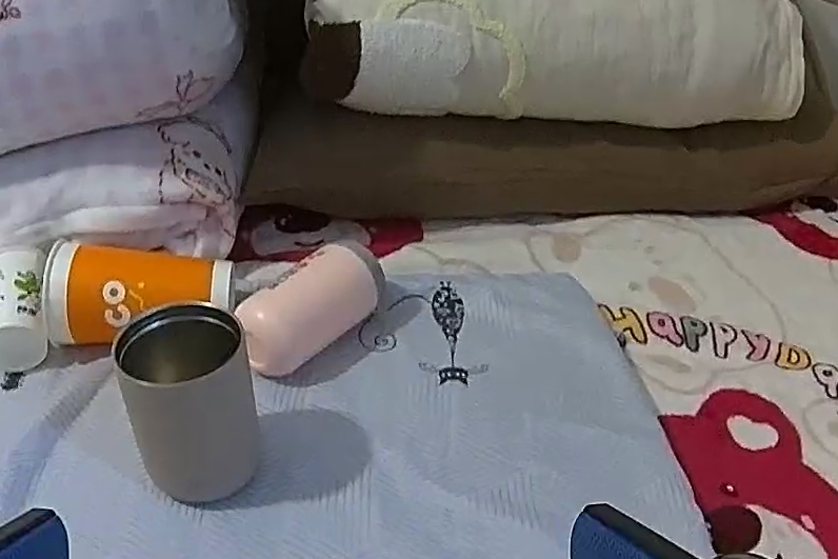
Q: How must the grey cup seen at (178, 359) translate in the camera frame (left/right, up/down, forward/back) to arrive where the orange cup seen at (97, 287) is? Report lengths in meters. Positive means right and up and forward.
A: -0.077, 0.048, 0.094
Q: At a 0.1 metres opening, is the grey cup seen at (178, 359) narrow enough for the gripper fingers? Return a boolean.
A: True
